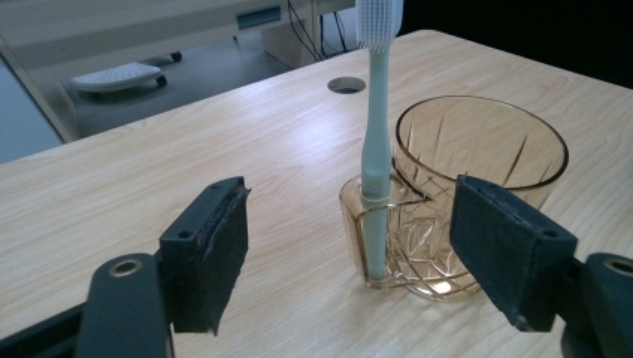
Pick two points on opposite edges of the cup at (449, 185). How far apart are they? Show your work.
True size ≈ 12.6 cm
Endpoints: (375, 285), (510, 104)
Apparent size = sqrt((510 - 375)^2 + (285 - 104)^2) = 226 px
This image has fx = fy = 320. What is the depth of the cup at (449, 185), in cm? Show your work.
Distance = focal length * true size / apparent size = 320 * 12.6 / 226 = 17.8 cm
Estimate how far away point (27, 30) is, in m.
1.047
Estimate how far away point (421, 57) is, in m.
0.477
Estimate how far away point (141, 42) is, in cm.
124.5
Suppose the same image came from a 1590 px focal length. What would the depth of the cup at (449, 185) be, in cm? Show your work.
Distance = focal length * true size / apparent size = 1590 * 12.6 / 226 = 88.6 cm
